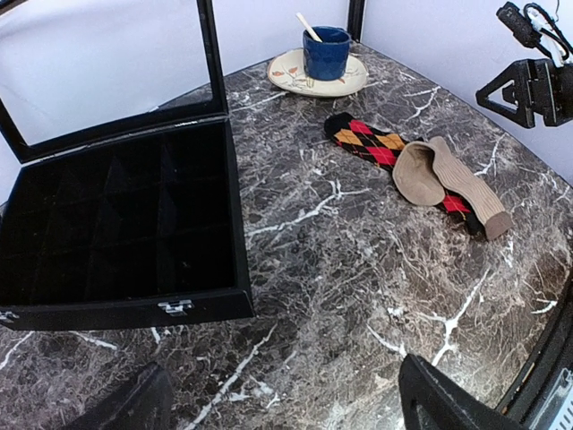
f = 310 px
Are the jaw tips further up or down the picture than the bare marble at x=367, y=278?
down

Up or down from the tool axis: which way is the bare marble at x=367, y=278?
down

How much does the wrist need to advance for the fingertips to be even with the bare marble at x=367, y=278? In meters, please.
0.217

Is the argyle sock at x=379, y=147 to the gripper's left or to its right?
right

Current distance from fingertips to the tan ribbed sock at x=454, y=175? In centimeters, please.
40.9

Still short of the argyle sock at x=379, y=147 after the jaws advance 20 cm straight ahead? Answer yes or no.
yes

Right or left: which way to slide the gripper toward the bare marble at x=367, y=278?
right

